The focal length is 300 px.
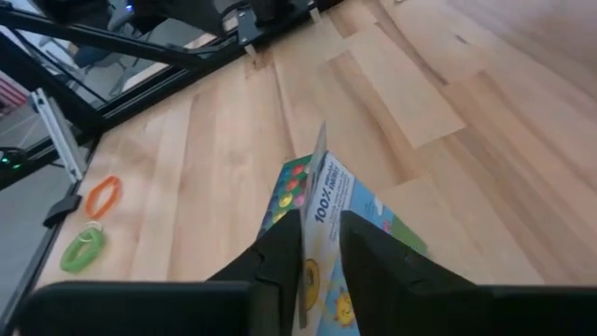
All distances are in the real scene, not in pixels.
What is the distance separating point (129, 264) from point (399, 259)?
300 millimetres

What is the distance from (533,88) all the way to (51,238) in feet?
1.769

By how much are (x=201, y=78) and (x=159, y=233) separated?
28.1cm

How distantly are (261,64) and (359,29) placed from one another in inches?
5.51

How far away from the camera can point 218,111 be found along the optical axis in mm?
397

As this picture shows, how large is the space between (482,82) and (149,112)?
0.466m

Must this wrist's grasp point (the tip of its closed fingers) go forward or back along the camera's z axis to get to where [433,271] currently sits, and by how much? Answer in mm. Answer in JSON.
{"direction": "back", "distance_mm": 46}

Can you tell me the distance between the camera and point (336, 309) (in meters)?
0.104

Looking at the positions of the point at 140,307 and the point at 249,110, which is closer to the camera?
the point at 140,307

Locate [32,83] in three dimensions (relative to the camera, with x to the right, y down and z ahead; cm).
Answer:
(-39.5, -13.0, 44.8)

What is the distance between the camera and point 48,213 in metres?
0.419

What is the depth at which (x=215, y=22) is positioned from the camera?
0.474 ft

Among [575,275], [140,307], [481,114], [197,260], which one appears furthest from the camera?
[197,260]

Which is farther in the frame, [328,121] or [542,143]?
[328,121]

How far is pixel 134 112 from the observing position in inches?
20.06

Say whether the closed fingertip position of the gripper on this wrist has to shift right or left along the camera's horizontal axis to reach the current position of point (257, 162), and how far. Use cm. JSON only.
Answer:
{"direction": "left", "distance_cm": 4.8}

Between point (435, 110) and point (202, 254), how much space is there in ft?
0.751

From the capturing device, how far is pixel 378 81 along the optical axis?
297mm

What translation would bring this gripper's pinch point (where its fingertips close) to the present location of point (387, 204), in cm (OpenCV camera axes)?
(5.4, 0.6, 10.4)

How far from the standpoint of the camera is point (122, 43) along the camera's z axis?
435 mm

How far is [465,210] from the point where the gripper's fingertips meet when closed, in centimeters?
12.4

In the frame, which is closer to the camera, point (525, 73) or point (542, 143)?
point (542, 143)

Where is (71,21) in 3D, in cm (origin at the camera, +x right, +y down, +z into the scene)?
(-13.8, -9.1, 18.4)

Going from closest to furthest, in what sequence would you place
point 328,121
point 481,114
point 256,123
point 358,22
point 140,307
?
point 140,307 < point 481,114 < point 328,121 < point 256,123 < point 358,22

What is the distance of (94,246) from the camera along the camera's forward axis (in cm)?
32.9

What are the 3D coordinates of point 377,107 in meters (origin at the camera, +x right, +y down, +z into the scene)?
(0.075, -0.057, 0.277)

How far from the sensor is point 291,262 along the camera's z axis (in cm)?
7.3
